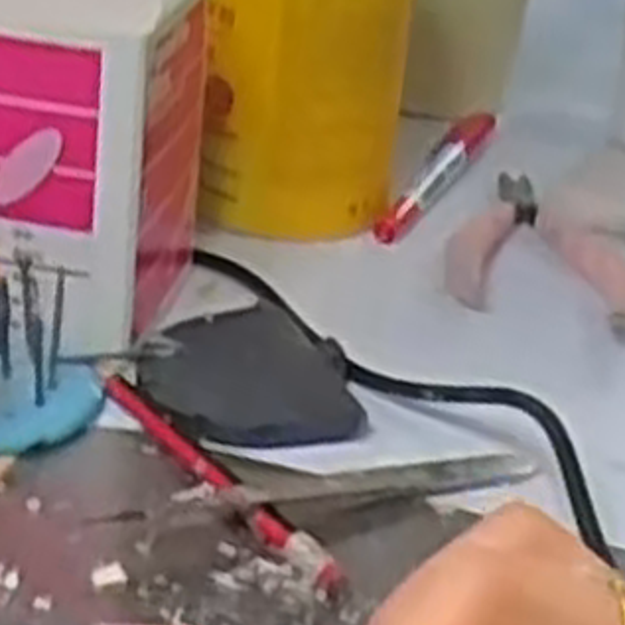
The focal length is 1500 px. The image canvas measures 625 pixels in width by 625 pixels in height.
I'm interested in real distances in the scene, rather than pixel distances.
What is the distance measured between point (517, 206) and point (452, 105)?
0.117 m

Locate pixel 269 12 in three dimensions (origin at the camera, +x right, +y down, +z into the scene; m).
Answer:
(-0.015, -0.104, 0.514)

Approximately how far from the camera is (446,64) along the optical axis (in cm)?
68.0

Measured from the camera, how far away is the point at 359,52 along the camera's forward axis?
0.533 meters

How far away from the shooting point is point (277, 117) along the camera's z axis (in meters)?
0.533

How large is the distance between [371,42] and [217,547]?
0.739 ft

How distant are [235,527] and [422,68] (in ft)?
1.119

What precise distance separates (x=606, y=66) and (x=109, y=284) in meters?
0.404

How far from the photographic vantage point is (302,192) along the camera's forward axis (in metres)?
0.549

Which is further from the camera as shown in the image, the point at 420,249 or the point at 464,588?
the point at 420,249

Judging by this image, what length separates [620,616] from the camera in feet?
0.676

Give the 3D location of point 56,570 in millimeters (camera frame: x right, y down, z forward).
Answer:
(-62, 62, 366)

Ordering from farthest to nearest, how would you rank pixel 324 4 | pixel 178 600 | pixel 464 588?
pixel 324 4 > pixel 178 600 > pixel 464 588

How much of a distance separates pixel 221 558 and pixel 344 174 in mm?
210

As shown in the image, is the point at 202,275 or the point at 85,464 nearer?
the point at 85,464

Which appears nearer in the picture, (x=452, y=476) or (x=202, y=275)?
(x=452, y=476)

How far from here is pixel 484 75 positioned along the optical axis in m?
0.688

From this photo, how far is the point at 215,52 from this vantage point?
1.726ft

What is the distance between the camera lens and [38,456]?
16.16 inches

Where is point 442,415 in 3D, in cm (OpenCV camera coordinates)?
(3.9, 3.1, 45.1)

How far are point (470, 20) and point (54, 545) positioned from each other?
387mm

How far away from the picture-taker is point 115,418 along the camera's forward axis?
0.432 meters

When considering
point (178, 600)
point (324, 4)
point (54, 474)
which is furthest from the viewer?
point (324, 4)
